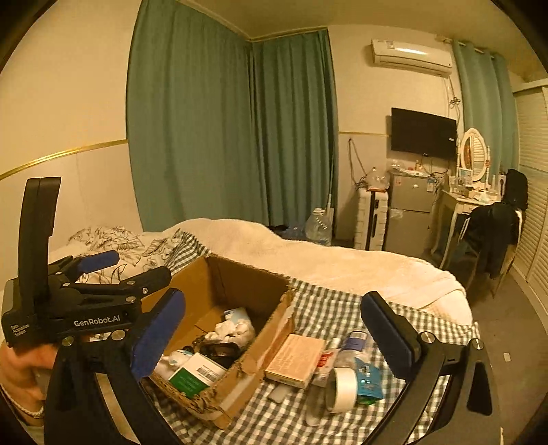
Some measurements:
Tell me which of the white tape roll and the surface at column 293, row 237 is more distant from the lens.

the surface at column 293, row 237

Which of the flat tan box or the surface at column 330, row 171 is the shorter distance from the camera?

the flat tan box

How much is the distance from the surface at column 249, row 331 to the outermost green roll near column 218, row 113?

can't see any outermost green roll

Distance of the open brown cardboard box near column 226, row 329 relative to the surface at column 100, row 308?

317 mm

